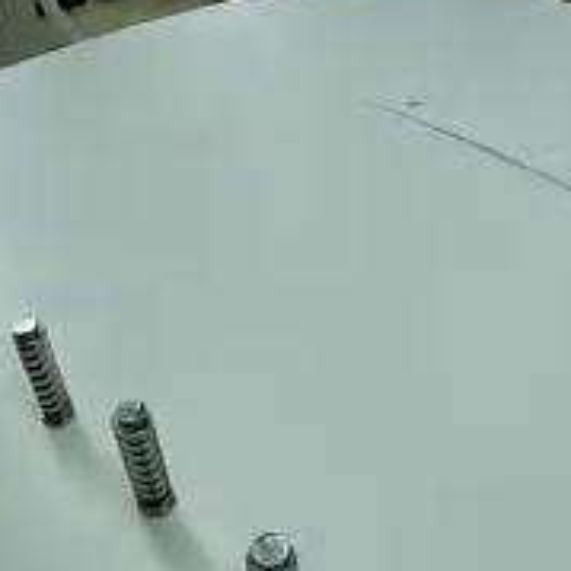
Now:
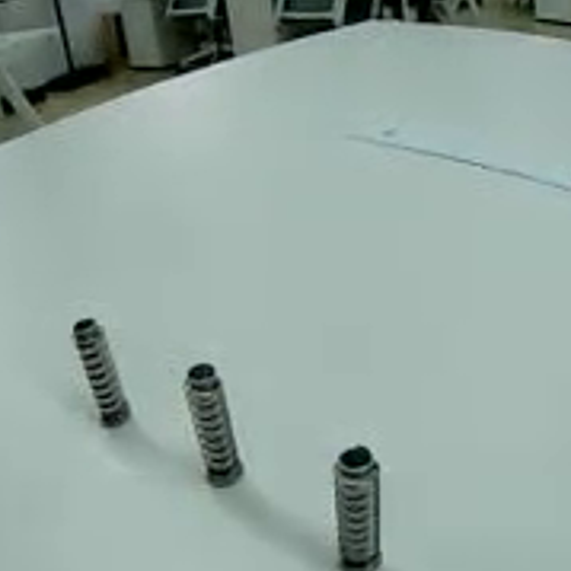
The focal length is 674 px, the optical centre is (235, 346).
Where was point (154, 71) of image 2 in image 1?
out of view
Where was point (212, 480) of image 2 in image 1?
[143, 510]
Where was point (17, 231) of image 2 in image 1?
[7, 171]
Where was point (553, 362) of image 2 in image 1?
[535, 419]
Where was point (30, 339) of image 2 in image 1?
out of view
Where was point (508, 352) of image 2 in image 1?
[489, 399]
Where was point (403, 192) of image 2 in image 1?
[415, 180]
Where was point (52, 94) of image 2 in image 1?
out of view
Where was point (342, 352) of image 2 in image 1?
[310, 372]
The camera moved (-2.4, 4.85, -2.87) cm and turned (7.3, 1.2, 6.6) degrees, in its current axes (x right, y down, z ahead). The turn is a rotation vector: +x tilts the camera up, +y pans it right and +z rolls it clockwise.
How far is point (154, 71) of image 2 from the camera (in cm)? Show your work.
Same point in image 1: out of view, so can't triangulate
Depth ≈ 461.6 cm
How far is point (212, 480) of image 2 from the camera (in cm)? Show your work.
Same point in image 1: (143, 510)
Lens distortion: small
Corrected for the turn = (143, 510) rotated by (-7.3, -1.2, -6.6) degrees = (150, 616)
Parallax in y = 616 − 480 = 136 px
Pixels from centre = 616 − 346 = 270 px
Depth = (focal length × move down − pixels from centre × move ahead) / parallax = (674 × 4.85 − 270 × (-2.87)) / 136 = (3268.9 − (-774.9)) / 136 = 4043.8 / 136 = 29.7 cm
